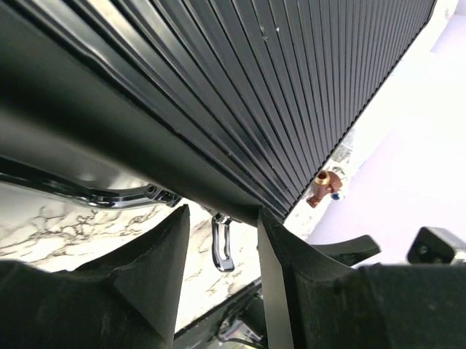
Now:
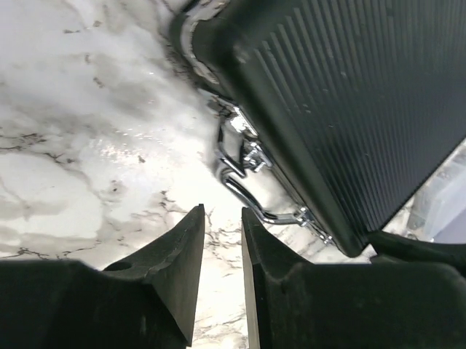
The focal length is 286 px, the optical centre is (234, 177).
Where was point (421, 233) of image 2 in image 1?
[346, 164]
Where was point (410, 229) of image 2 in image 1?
[335, 162]
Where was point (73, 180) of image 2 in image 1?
out of view
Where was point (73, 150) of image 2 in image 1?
out of view
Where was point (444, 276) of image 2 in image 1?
on the gripper
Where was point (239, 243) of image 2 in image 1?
[58, 253]
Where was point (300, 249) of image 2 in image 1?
[197, 221]
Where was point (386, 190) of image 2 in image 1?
[318, 120]
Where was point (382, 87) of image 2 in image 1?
out of view
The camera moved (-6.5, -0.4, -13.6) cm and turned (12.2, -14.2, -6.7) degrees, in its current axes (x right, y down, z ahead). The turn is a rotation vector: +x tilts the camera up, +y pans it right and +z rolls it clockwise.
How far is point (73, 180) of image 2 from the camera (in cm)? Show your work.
Same point in image 1: out of view, so can't triangulate
Depth by eye ≈ 16.8 cm
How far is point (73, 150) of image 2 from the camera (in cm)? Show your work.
Same point in image 1: out of view, so can't triangulate
Depth by eye ≈ 16.0 cm
